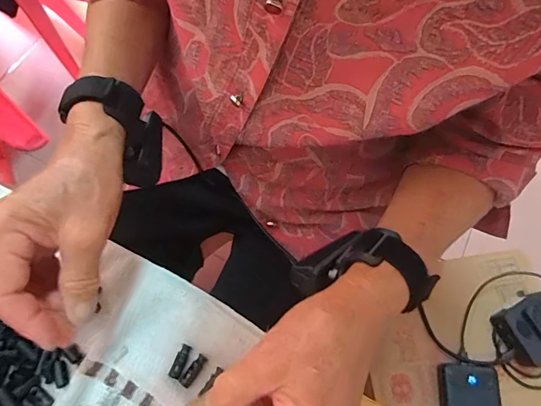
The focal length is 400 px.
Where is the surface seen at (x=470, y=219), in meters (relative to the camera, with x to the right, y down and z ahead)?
(0.156, 0.012, 0.310)

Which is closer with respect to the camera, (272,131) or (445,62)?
(445,62)

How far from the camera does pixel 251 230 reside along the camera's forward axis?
49.1 cm

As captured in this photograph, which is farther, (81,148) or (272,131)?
(272,131)

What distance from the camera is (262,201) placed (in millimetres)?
391

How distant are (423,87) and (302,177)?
6.53 inches

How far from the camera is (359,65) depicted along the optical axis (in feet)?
0.82

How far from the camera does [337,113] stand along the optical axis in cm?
27.8

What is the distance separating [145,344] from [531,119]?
1.085 feet

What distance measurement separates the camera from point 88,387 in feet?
1.06

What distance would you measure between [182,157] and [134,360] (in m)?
0.21

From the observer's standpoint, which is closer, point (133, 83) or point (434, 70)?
point (434, 70)

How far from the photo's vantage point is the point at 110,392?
0.32 m

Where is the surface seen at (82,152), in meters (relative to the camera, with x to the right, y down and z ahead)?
(-0.126, -0.035, 0.272)

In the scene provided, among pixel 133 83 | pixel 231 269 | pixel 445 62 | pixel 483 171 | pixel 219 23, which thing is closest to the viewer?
pixel 445 62

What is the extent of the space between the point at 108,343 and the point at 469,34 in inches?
13.07

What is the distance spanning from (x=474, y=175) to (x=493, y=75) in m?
0.12

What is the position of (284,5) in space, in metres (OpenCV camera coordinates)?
(0.008, -0.115, 0.224)

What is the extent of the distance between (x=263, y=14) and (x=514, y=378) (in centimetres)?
58.6

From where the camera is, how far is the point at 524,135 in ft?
0.90

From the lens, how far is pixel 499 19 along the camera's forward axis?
7.70 inches

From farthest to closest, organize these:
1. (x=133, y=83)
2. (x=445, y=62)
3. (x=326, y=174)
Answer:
1. (x=326, y=174)
2. (x=133, y=83)
3. (x=445, y=62)

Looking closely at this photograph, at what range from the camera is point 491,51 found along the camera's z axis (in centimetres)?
20.1
